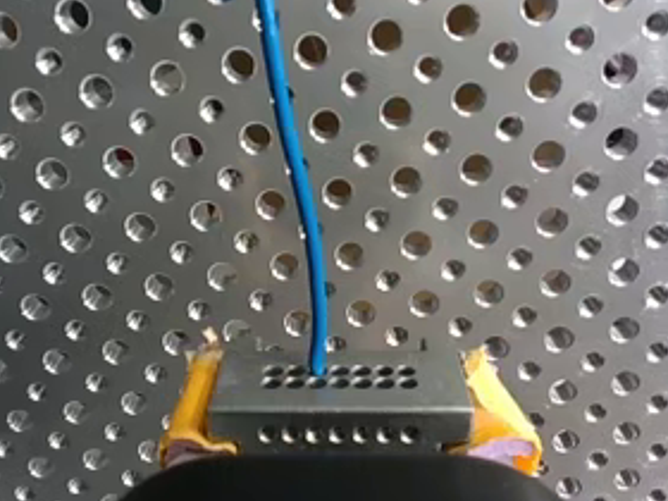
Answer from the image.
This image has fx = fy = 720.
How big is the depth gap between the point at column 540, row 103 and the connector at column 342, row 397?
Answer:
9.2 centimeters
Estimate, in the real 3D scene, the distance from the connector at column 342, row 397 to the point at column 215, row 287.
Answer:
12.1 centimeters
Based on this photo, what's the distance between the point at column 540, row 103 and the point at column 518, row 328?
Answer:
7.0 centimeters
